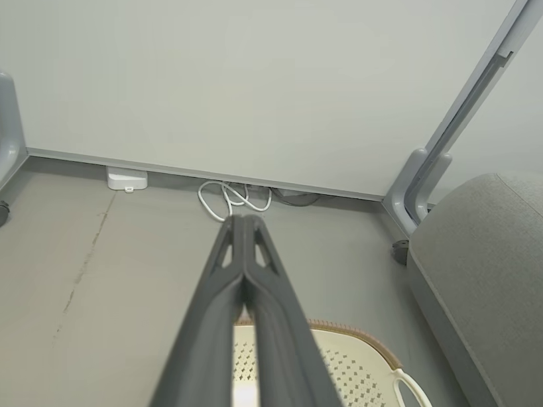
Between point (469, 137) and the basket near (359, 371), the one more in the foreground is the basket near (359, 371).
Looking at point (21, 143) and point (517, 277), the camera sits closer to point (517, 277).
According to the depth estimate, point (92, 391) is 0.43 meters from the camera.
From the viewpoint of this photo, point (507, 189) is 0.55 meters away.
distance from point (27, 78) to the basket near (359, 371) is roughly 0.77 meters
